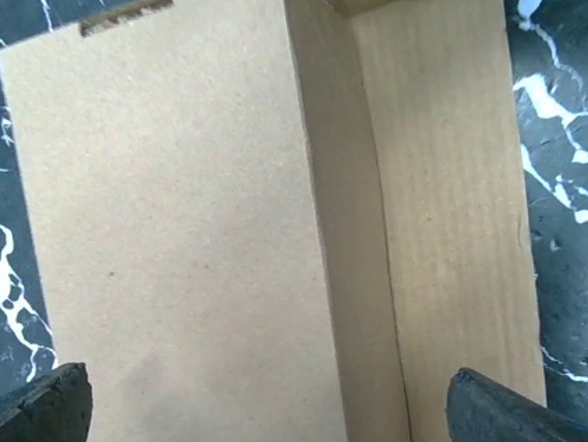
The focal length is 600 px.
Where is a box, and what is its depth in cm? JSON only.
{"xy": [268, 155], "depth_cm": 15.0}
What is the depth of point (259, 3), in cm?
14.5
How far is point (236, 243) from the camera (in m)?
0.156
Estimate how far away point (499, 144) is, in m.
0.179
